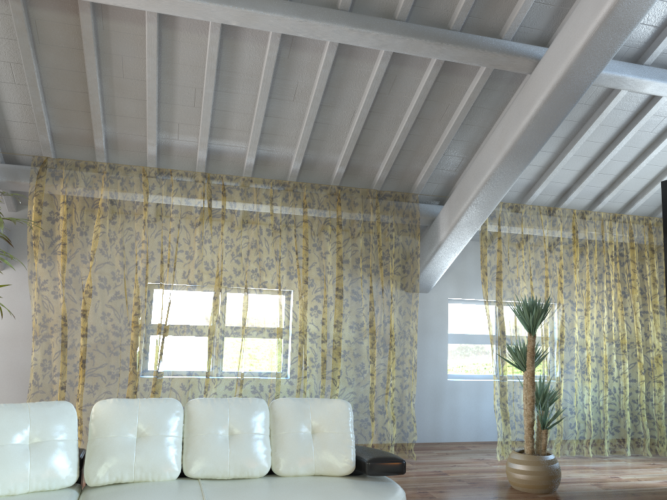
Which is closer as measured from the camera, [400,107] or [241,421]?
[241,421]

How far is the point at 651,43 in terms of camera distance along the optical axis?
15.1 ft

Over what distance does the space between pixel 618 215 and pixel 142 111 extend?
11.0m

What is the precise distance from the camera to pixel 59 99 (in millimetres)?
4548

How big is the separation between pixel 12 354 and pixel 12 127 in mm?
2115

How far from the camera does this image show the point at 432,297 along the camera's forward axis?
6589mm

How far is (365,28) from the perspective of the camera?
3.97m

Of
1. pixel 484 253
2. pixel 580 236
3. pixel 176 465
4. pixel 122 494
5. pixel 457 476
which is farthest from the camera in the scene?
pixel 484 253

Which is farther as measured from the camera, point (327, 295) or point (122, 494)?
point (327, 295)

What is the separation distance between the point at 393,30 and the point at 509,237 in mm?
8404

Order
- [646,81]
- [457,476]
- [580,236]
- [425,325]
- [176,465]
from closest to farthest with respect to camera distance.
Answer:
[176,465] → [646,81] → [457,476] → [425,325] → [580,236]

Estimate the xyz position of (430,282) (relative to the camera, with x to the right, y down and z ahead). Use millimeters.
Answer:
(1068, 363, 6378)

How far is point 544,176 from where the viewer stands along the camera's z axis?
230 inches

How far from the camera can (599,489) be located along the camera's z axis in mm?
4662

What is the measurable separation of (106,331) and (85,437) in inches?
72.7

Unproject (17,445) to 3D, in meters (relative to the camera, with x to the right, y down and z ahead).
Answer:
(-1.53, 0.95, 2.80)

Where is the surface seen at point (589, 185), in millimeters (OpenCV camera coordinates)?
(2710, -678, 6106)

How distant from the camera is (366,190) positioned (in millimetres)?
11476

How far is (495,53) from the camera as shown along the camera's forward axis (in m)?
4.23

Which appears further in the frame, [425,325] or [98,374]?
[98,374]

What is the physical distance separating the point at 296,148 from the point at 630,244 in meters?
16.1

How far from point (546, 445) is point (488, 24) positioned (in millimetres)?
3310

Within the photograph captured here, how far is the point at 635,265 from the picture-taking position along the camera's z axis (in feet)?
59.2
